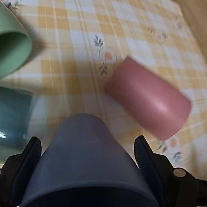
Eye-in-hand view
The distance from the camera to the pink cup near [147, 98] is 0.194m.
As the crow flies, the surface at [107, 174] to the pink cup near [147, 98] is 0.138m.
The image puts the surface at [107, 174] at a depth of 0.070m.
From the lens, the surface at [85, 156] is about 0.083m away.
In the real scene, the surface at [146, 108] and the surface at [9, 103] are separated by 0.146m, point to point.
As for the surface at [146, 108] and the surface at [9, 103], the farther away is the surface at [146, 108].
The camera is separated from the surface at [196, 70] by 0.388m.
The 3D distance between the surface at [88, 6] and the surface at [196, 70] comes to 0.297m.
